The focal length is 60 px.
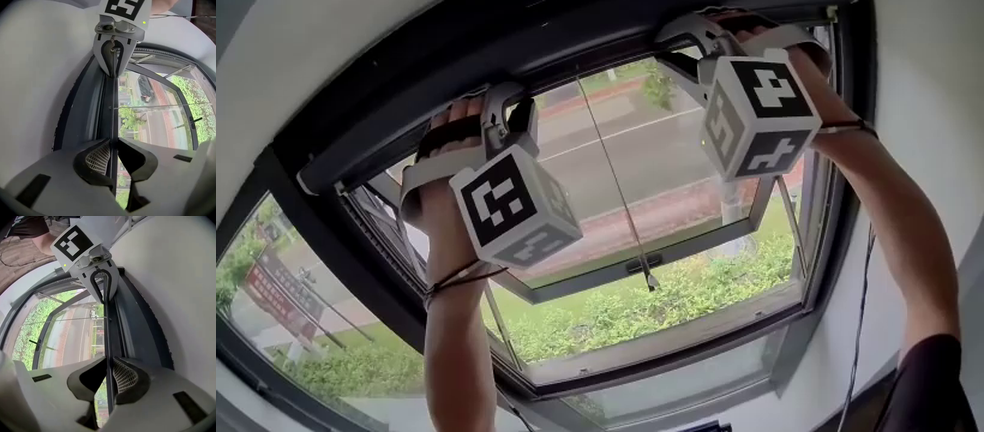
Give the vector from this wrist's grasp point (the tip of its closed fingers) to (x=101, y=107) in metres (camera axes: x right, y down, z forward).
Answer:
(-0.029, -0.054, 0.020)

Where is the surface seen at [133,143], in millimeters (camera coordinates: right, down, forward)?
(33, 47, 75)

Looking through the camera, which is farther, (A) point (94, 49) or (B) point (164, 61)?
(B) point (164, 61)

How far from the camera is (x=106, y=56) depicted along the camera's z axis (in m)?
0.130

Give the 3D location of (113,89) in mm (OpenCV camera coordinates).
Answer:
(13, -42, 141)

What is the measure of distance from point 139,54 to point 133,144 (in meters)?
0.491

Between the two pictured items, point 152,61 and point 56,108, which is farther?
point 152,61

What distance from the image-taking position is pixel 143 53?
0.293 metres

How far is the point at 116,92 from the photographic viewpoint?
5.50 inches

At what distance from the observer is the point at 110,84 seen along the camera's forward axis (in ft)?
0.477

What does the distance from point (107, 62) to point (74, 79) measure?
4.97 inches

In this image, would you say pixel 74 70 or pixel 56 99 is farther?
pixel 74 70

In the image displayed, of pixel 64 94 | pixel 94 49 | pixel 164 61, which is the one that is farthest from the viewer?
pixel 164 61

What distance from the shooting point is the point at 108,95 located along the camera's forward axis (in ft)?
0.450

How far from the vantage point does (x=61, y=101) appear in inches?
5.76

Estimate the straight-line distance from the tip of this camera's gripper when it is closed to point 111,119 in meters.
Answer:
0.034

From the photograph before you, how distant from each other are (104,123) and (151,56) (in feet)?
1.673

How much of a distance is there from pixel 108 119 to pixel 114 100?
0.043 meters

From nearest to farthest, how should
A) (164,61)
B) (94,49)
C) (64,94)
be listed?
1. (94,49)
2. (64,94)
3. (164,61)

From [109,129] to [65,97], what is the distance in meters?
0.146

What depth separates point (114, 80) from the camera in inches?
5.84

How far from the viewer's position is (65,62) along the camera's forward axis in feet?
0.460

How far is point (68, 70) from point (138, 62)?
0.450 meters

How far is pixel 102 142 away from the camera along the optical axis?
8.3 cm

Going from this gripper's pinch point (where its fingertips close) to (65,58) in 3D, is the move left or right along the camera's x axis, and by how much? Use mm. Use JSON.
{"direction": "left", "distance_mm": 141}

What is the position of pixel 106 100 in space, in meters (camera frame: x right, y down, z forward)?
(-0.004, -0.016, 0.133)
